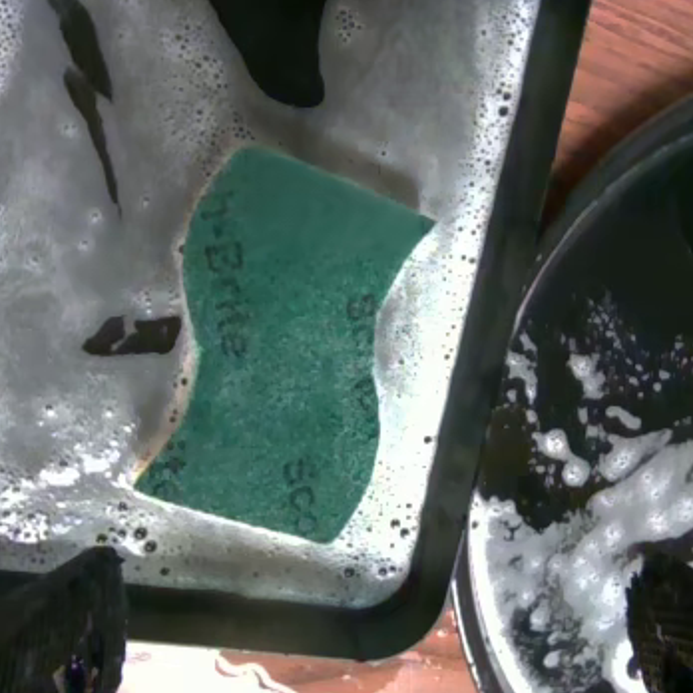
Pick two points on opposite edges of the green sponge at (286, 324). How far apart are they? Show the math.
Actual size ≈ 11.3 cm
Opposite edges: (239, 520), (323, 173)
Apparent size = √((323 - 239)² + (520 - 173)²) = 357 px
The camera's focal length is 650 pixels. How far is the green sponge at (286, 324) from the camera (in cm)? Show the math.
Distance from the camera = focal length · actual size / apparent size = 650 · 11.3 / 357 = 20.6 cm
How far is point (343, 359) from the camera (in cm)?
21.4
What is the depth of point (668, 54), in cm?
26.4
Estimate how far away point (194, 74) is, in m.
0.208
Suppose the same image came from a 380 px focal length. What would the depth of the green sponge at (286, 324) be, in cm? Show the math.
Distance from the camera = focal length · actual size / apparent size = 380 · 11.3 / 357 = 12.0 cm
